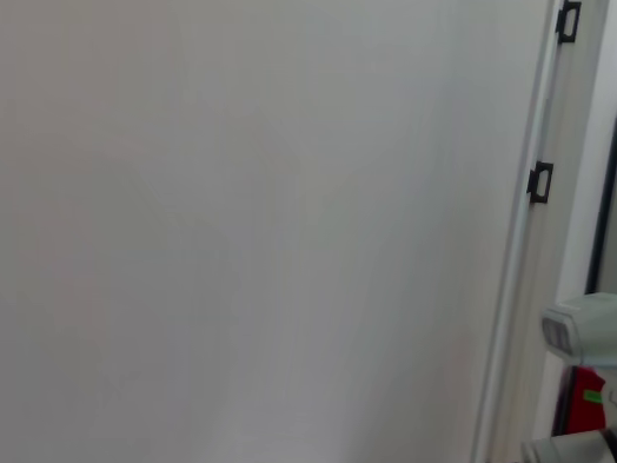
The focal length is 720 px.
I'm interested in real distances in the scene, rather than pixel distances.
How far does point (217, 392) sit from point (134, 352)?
4.19 inches

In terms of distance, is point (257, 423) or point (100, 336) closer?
point (100, 336)

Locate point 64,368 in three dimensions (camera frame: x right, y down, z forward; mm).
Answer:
(-126, 71, 373)

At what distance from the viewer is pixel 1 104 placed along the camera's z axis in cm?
31.4

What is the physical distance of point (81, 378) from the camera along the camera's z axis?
38.6cm

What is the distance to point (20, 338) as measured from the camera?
1.129 ft

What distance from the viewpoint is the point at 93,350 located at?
1.279 ft

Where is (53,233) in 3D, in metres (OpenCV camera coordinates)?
(-0.124, 0.001, 0.351)

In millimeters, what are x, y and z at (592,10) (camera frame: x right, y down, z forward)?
(519, -404, 1323)

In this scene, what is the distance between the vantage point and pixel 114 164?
1.247 feet

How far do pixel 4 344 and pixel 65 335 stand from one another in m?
0.038

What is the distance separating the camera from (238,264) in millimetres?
504

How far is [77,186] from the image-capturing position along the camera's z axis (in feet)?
1.180

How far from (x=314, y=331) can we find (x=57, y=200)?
33.4 centimetres

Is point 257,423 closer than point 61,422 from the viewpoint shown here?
No

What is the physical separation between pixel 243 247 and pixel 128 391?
0.428ft

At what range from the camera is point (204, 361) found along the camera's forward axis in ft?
1.601

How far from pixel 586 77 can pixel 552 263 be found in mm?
350

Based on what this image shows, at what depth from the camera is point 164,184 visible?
0.418m

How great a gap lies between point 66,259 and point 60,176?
43 mm

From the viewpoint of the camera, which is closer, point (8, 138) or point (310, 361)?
point (8, 138)
